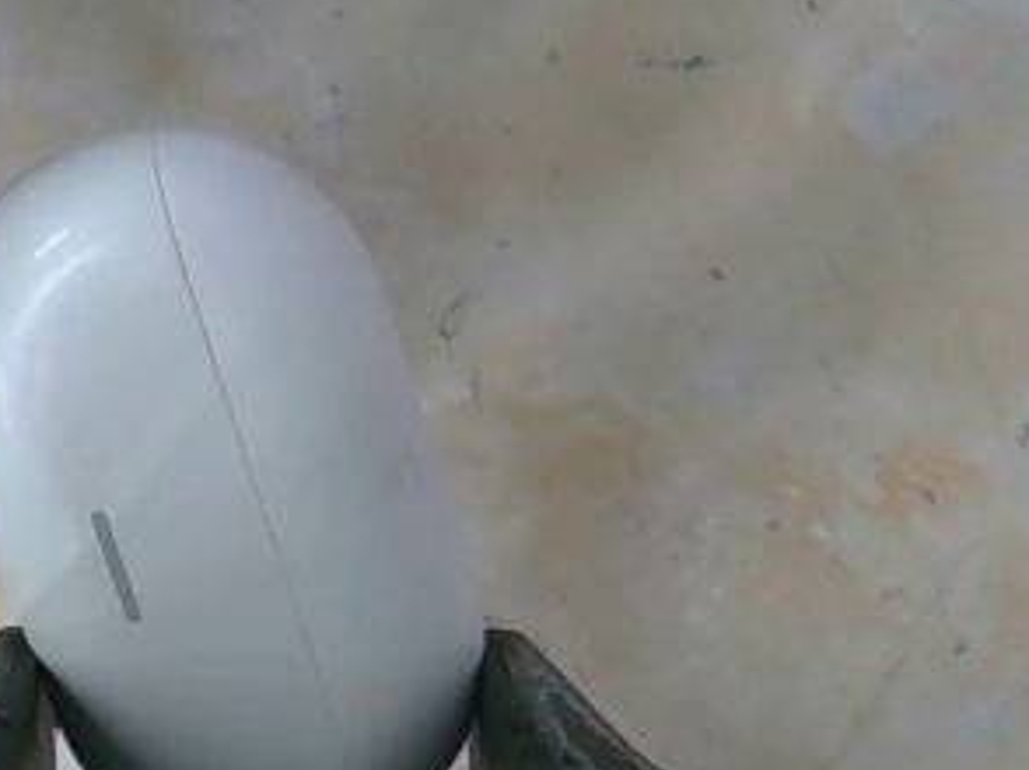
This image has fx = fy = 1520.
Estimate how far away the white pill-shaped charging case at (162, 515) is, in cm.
12.8
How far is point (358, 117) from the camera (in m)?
0.247
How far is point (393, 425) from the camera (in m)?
0.127
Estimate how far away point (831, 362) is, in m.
0.218
